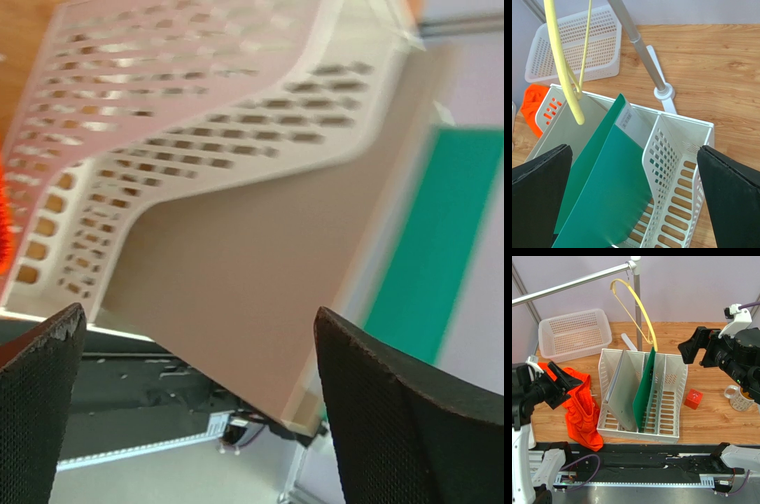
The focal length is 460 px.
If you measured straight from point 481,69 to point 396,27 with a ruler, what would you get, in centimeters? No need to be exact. 78
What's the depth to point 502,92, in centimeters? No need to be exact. 91
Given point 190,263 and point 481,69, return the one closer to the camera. point 190,263
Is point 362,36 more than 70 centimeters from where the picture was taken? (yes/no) No.
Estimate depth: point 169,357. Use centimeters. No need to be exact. 58
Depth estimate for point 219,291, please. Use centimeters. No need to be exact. 30
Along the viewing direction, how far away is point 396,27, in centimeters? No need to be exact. 28
